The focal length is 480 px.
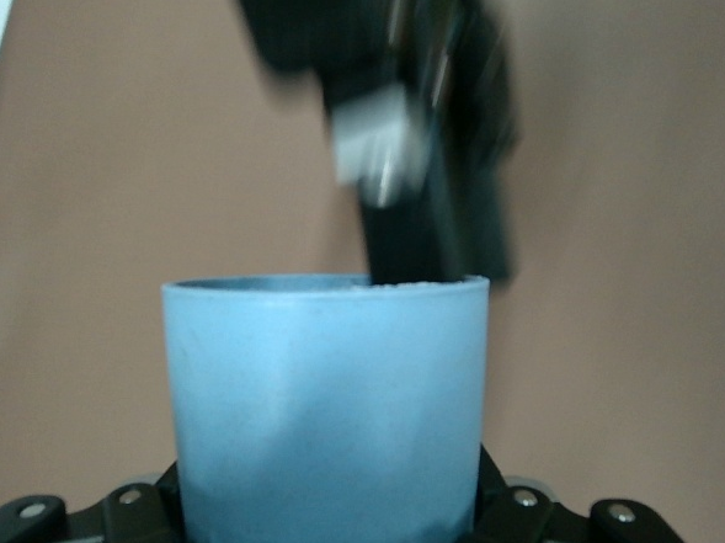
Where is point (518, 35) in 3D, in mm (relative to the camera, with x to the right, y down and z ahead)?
(134, -202, 406)

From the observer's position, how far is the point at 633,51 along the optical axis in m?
0.390

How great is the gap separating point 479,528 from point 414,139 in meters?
0.104

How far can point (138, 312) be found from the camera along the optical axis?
0.465 meters

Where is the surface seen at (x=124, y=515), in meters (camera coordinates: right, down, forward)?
(-0.051, 0.053, 0.102)

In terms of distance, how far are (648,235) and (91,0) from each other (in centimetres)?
56.7

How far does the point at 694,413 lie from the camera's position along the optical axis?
0.376 meters

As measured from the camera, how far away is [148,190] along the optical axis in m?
0.465

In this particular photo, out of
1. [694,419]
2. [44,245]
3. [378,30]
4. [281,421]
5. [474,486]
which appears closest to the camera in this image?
[281,421]

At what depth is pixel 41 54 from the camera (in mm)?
489

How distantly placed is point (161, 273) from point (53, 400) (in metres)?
0.175

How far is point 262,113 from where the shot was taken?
44.6 centimetres

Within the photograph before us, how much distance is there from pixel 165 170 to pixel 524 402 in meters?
0.393

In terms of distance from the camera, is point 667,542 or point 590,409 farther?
point 590,409

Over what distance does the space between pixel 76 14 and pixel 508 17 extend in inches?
16.57

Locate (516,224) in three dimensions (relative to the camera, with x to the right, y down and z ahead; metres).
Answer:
(0.131, -0.040, 0.404)

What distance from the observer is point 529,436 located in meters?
0.398

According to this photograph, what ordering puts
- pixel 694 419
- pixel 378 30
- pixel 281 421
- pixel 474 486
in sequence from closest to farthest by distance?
pixel 281 421
pixel 474 486
pixel 378 30
pixel 694 419

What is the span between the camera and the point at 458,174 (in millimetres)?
165

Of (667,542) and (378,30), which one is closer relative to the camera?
(667,542)

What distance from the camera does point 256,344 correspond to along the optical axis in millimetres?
85

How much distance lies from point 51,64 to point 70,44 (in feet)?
0.095
